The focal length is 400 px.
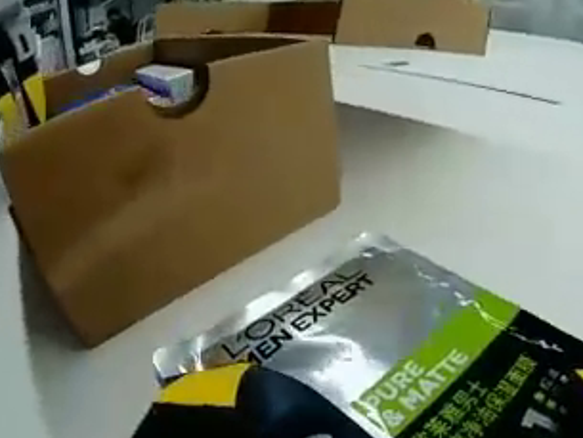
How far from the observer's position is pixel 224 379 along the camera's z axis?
98mm

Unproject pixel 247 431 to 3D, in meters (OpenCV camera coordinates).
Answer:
(-0.013, 0.048, 0.082)

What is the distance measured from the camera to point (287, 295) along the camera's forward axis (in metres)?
0.17

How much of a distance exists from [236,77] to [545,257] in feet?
0.52

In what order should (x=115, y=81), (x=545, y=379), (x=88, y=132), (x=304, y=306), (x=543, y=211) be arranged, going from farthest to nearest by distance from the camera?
(x=115, y=81), (x=543, y=211), (x=304, y=306), (x=88, y=132), (x=545, y=379)

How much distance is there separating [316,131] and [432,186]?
8.4 cm

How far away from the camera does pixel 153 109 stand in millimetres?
142

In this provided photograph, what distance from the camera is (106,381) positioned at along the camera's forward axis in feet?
0.47

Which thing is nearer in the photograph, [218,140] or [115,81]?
[218,140]

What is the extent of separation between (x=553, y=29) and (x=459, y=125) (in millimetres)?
864

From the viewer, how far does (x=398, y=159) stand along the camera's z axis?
0.26 meters

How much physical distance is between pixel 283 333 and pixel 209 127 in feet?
0.28

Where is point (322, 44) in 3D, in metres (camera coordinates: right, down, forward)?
(0.011, -0.080, 0.175)

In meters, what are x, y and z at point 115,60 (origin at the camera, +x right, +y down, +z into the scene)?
(-0.193, -0.155, 0.369)

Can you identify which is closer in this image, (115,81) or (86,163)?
(86,163)

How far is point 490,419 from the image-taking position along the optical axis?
95 mm

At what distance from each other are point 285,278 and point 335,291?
2.8 cm

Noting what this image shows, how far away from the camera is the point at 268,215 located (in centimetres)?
19.4

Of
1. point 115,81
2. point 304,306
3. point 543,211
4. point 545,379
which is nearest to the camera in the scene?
point 545,379

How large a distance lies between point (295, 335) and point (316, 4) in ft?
1.21

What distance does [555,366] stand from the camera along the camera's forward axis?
103 millimetres

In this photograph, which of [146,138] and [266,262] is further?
[266,262]

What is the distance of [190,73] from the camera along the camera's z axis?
0.985 feet
